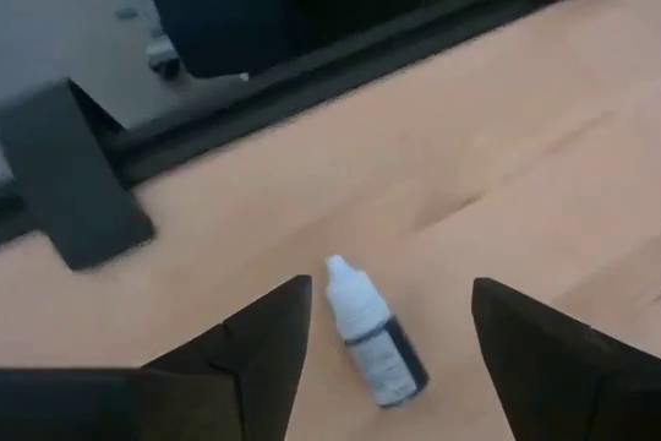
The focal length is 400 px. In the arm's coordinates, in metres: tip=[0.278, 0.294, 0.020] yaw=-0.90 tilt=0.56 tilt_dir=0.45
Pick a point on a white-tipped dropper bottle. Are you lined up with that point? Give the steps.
White-tipped dropper bottle: pixel (372, 331)
Spot straight below the gripper: (381, 290)
Error right in the picture: about -0.006 m
Error up in the picture: about -0.012 m
Picture right, in the arm's axes = (cos(yaw), sin(yaw)) = (cos(-0.90), sin(-0.90)) = (0.622, -0.783)
Picture up, in the arm's axes = (-sin(yaw), cos(yaw)) = (0.783, 0.622)
Move = error right * picture right + error up * picture up = -0.006 * (0.622, -0.783) + (-0.012) * (0.783, 0.622) = (-0.013, -0.003) m
New position = tip + move = (0.278, 0.294) + (-0.013, -0.003) = (0.265, 0.291) m
Distance to move = sqrt((-0.013)^2 + (-0.003)^2) = 0.013 m
Lined up (within 0.02 m)? 0.013 < 0.02, so yes
